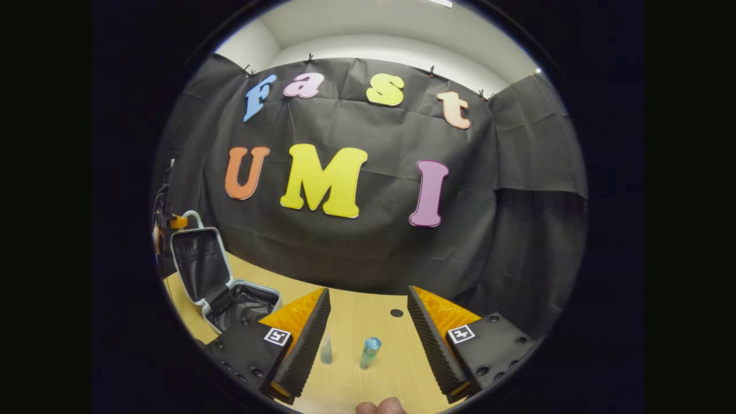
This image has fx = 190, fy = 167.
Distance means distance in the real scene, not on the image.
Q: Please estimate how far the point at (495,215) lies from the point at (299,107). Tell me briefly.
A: Just about 1.289 m.
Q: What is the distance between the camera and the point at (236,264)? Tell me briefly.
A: I'd say 0.733 m.
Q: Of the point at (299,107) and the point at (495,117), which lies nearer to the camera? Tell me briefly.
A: The closer one is the point at (299,107).
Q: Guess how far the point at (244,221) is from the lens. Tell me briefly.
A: Roughly 0.780 m.
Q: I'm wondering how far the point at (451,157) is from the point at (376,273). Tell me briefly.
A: About 0.726 m, straight-line.
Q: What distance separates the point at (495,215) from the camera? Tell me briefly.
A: Depth: 0.869 m.
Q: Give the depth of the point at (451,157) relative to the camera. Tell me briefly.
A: Roughly 0.787 m from the viewpoint.
